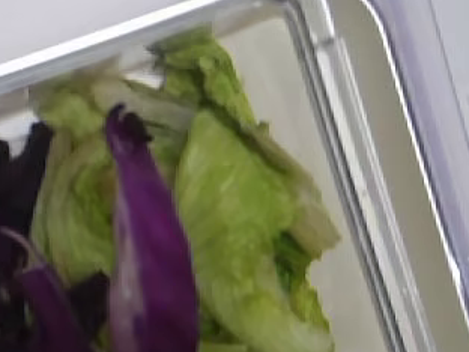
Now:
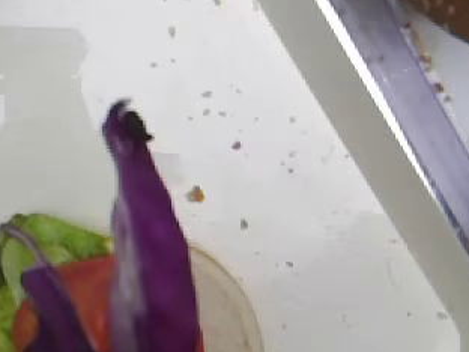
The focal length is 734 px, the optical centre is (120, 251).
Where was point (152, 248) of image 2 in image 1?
moved
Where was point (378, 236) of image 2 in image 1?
out of view
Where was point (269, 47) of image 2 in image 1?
out of view
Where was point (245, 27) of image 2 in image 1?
out of view
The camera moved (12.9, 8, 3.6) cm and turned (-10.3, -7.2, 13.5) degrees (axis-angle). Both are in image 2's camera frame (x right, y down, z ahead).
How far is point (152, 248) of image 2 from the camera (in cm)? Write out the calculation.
Same point in image 1: it moved, so can't triangulate
Depth by eye ~ 12.1 cm
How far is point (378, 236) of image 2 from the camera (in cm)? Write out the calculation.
Same point in image 1: out of view, so can't triangulate
Depth by eye ~ 25.6 cm
